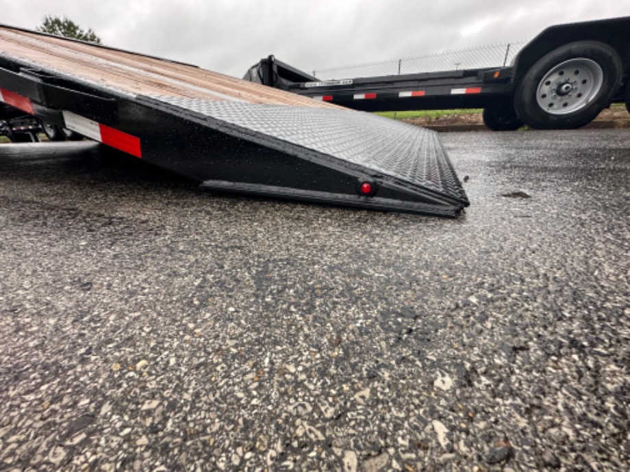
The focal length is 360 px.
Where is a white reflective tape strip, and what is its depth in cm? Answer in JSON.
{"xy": [82, 126], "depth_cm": 84.9}
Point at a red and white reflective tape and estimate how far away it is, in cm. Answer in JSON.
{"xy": [103, 133], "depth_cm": 84.6}
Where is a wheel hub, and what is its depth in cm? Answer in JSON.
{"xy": [570, 86], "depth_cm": 211.8}
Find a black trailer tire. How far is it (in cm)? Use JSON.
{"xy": [569, 86], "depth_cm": 211.8}
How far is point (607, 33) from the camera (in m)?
2.022
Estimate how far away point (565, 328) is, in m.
0.521
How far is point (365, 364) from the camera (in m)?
0.492
